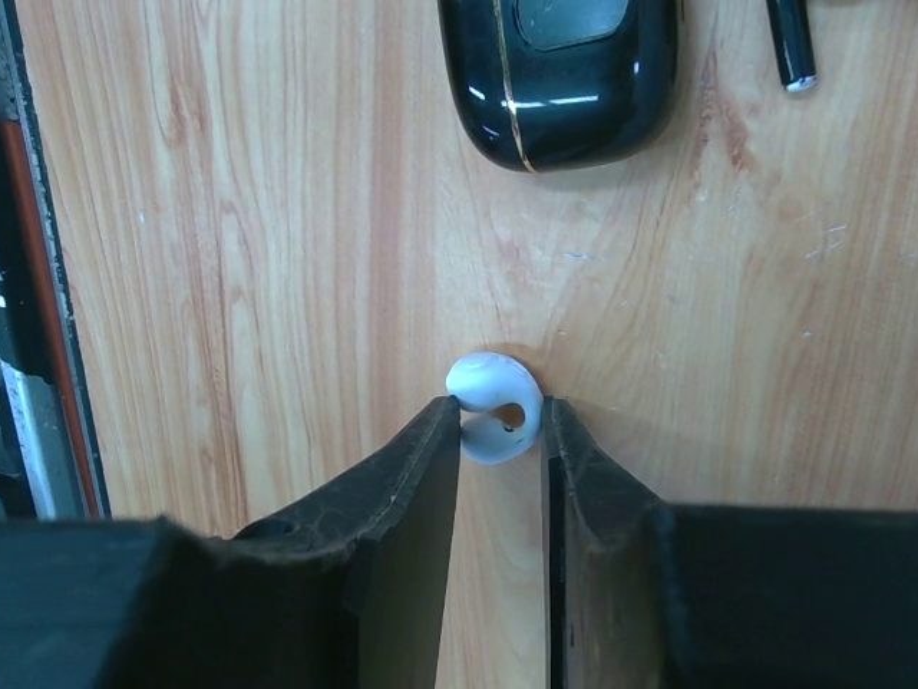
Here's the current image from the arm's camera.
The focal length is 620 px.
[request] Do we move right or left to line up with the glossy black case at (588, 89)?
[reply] right
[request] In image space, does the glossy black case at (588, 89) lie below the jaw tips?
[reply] no
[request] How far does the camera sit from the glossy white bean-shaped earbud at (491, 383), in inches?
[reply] ~6 inches
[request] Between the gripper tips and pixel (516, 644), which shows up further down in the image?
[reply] pixel (516, 644)
